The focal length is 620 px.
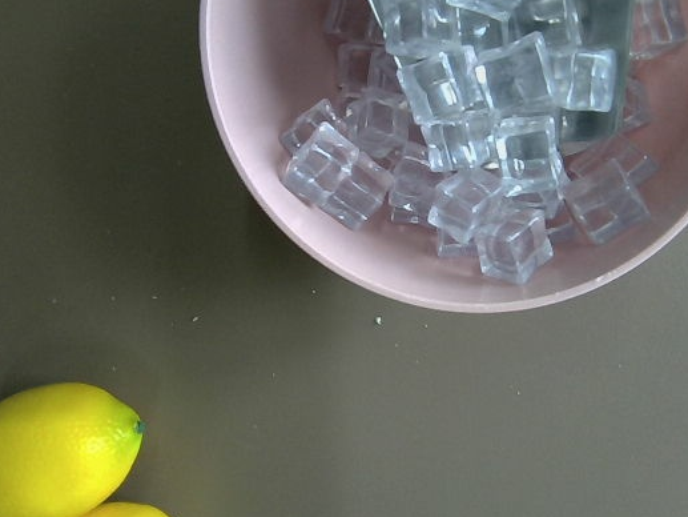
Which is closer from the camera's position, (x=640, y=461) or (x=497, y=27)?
(x=497, y=27)

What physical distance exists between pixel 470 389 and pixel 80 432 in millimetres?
195

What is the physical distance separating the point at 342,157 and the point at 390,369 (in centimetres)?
13.4

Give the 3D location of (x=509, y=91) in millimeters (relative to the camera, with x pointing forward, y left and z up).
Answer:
(219, -60, 61)

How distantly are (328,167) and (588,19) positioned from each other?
11.2 centimetres

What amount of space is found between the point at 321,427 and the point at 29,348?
6.53 inches

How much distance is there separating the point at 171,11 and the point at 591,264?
23.8 cm

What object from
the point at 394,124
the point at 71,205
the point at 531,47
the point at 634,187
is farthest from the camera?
the point at 71,205

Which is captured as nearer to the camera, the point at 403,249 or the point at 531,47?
the point at 531,47

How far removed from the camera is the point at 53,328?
346 millimetres

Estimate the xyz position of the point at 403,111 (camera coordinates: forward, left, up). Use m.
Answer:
(0.253, -0.025, 0.061)

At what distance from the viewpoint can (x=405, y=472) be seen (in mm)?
341

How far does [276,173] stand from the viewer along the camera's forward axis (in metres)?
0.25

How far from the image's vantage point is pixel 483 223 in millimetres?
241

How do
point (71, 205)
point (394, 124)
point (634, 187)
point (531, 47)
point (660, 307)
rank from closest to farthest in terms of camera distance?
point (531, 47)
point (634, 187)
point (394, 124)
point (660, 307)
point (71, 205)

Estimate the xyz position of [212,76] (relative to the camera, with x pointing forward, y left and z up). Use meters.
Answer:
(0.221, 0.047, 0.065)

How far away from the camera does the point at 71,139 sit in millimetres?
329

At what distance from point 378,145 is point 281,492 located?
20.4cm

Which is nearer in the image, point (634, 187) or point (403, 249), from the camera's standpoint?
point (634, 187)

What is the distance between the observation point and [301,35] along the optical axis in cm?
27.7

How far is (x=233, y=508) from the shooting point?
35.4 centimetres

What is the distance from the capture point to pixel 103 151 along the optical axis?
329 mm

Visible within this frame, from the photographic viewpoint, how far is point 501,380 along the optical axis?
0.33 m
